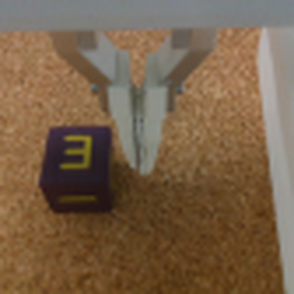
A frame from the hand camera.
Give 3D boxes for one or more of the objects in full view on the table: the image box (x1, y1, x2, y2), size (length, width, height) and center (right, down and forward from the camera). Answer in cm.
purple cube: [38, 126, 112, 214]; [3.6, 3.4, 3.4]; [-3.5, 1.4, 20.2] cm

